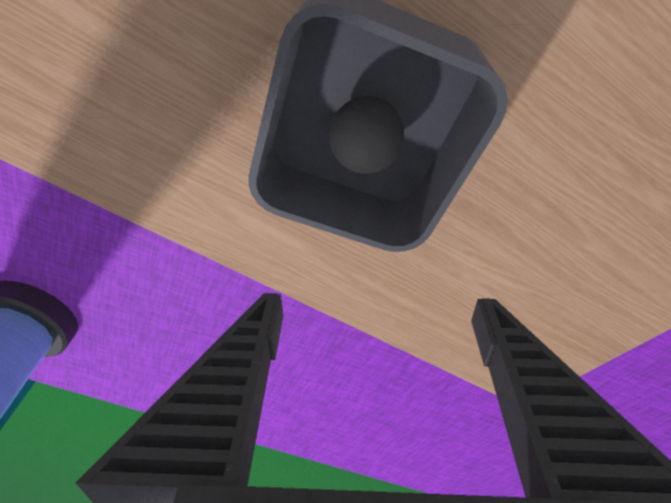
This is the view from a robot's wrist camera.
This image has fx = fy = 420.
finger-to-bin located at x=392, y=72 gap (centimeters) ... 15.5
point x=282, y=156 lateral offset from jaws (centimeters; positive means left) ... 5.5
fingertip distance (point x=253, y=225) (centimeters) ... 19.8
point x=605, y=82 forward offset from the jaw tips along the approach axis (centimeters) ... 14.8
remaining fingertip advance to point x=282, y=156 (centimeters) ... 15.5
